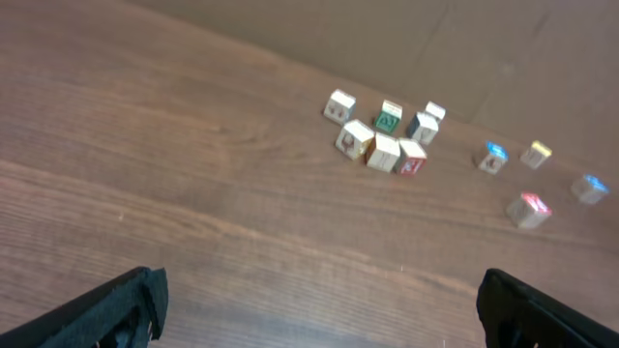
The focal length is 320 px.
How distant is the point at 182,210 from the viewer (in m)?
0.248

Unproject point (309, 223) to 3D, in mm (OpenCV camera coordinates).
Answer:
(-2, 43, 281)

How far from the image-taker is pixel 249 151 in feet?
1.071

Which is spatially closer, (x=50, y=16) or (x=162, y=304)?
(x=162, y=304)

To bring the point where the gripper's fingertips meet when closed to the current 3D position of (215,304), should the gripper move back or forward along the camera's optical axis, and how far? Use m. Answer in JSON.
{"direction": "forward", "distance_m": 0.109}

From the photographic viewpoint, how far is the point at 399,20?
1.621 ft

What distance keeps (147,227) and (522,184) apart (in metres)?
0.511

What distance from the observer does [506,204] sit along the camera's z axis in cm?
41.6

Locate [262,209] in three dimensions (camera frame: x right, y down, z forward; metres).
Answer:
(-0.043, 0.030, 0.275)

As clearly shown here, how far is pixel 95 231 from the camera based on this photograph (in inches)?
8.36

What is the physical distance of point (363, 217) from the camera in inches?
12.19

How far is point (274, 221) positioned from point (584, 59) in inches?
22.75

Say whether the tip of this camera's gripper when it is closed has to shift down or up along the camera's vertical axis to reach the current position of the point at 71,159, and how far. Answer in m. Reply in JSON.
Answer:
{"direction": "up", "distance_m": 0.046}

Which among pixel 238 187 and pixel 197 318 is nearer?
pixel 197 318

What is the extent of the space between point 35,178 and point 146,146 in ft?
0.271

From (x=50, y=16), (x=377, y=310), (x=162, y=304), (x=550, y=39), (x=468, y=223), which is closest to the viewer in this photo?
(x=162, y=304)

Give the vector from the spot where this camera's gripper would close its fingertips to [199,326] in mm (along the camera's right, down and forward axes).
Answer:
(-67, 59, 96)

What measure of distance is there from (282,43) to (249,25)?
0.062 m

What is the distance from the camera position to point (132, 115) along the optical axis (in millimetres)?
308

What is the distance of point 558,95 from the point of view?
54.5 cm

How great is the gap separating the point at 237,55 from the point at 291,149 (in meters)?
0.221

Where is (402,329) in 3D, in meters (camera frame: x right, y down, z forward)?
(0.069, 0.115, 0.234)

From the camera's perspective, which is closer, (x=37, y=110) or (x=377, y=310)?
(x=377, y=310)

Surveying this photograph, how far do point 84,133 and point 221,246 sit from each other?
162mm

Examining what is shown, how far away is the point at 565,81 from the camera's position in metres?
0.529

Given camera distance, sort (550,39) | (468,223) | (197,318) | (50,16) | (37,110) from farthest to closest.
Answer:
1. (550,39)
2. (50,16)
3. (468,223)
4. (37,110)
5. (197,318)

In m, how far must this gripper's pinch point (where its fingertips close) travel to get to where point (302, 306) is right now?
0.140
